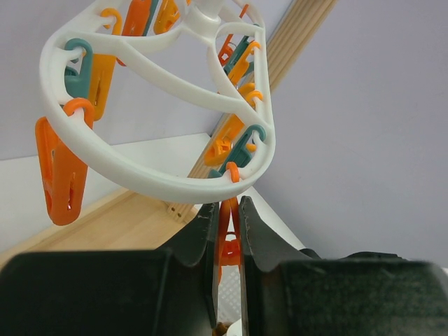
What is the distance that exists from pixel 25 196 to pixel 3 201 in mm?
36

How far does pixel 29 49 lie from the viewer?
17.62 inches

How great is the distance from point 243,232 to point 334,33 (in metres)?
0.807

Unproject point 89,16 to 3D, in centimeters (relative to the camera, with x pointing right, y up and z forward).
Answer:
(-7.9, 8.7, 15.5)

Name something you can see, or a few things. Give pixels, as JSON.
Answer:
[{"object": "hanger", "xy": [140, 175]}, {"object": "orange peg", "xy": [227, 238]}]

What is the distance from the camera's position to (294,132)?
0.872 meters

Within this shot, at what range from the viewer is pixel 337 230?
85.2 centimetres

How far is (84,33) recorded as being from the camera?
0.138 metres

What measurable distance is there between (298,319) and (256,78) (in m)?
0.202

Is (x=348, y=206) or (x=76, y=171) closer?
(x=76, y=171)

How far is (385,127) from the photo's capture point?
2.342ft

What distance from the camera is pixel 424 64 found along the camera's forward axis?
63.7cm

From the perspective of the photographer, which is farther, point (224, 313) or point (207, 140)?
point (207, 140)

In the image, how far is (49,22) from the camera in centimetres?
43.7

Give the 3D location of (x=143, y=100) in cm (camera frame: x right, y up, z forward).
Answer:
(-21.7, 17.4, 70.0)

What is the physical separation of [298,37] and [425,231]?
0.626 meters

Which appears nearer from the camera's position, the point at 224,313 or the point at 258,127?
the point at 258,127

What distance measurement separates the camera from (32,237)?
453 millimetres
